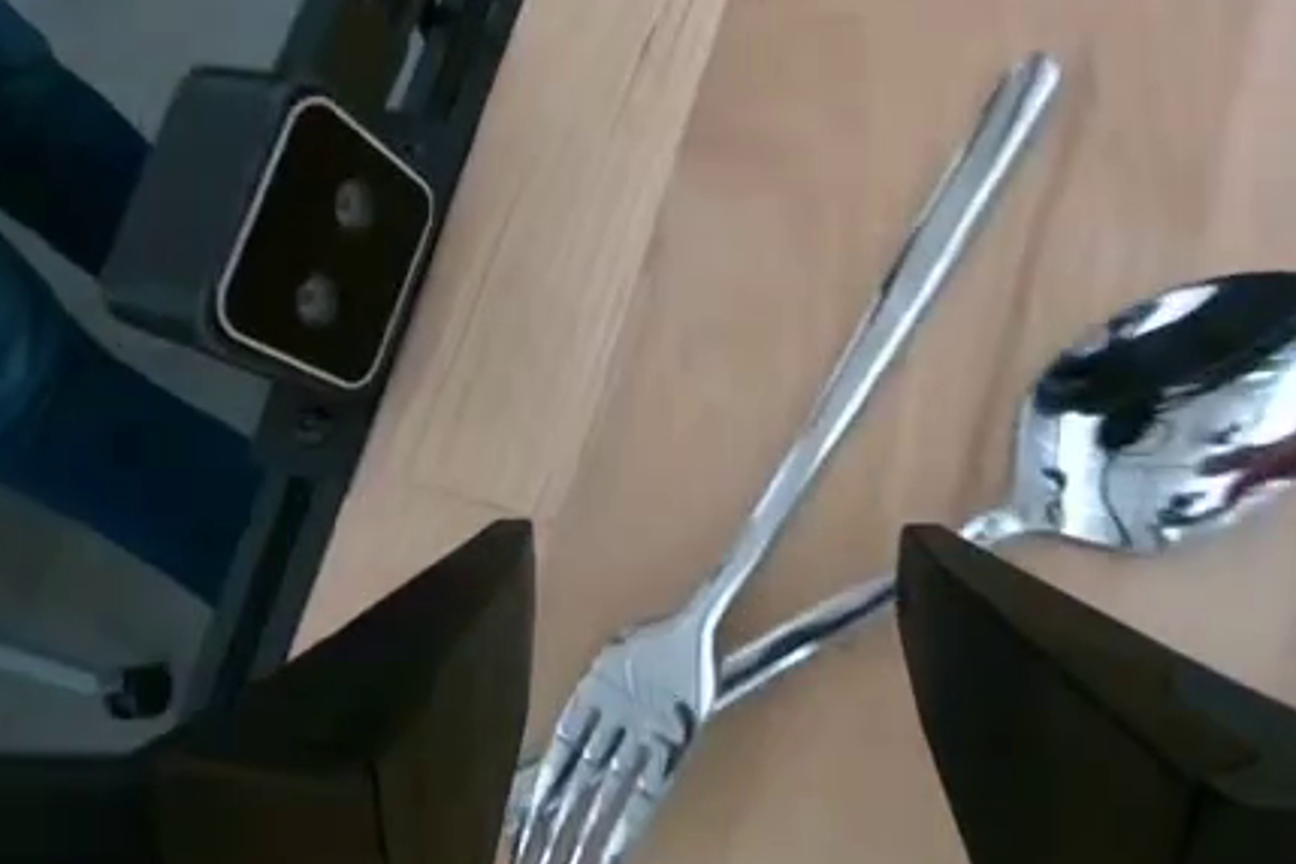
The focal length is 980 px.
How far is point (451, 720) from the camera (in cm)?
7.0
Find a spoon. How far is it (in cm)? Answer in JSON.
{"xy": [1185, 412], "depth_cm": 14.2}
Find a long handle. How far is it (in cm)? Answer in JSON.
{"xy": [1025, 95], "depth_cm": 16.9}
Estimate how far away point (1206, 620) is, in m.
0.146
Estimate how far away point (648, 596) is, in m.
0.169
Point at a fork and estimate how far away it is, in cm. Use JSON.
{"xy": [648, 690], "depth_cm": 16.2}
